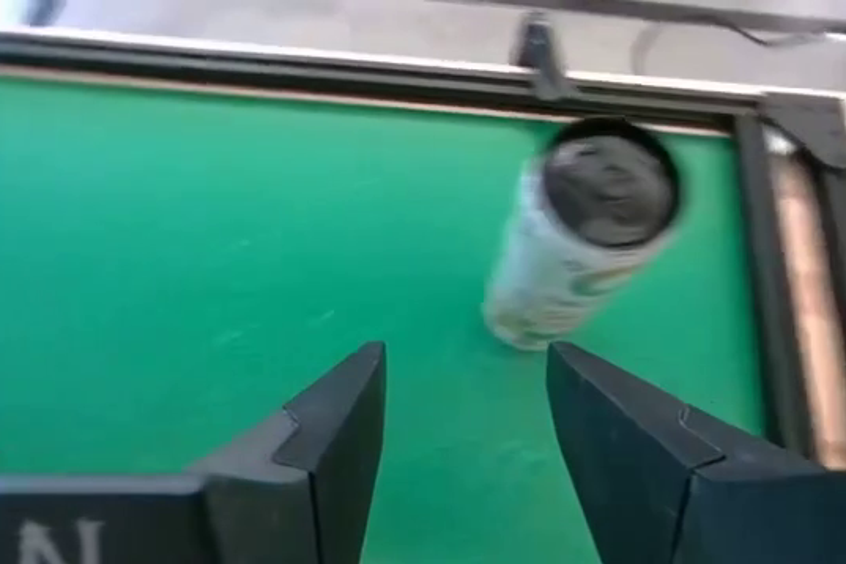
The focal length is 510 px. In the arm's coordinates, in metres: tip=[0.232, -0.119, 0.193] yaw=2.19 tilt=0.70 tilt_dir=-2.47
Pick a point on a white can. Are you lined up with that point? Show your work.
White can: pixel (596, 211)
Spot straight below the gripper: (466, 432)
Error right in the image ~ 0.049 m
Error up in the image ~ 0.073 m
Image right, in the arm's axes = (cos(yaw), sin(yaw)) = (cos(2.19), sin(2.19)) = (-0.580, 0.814)
Image up, in the arm's axes = (-sin(yaw), cos(yaw)) = (-0.814, -0.580)
Move = error right * image right + error up * image up = 0.049 * (-0.580, 0.814) + 0.073 * (-0.814, -0.580) = (-0.088, -0.002) m
Goal = tip + move = (0.232, -0.119) + (-0.088, -0.002) = (0.144, -0.121) m
Distance to move = sqrt((-0.088)**2 + (-0.002)**2) = 0.088 m
Lined up (within 0.02 m)? 0.088 >= 0.02, so no
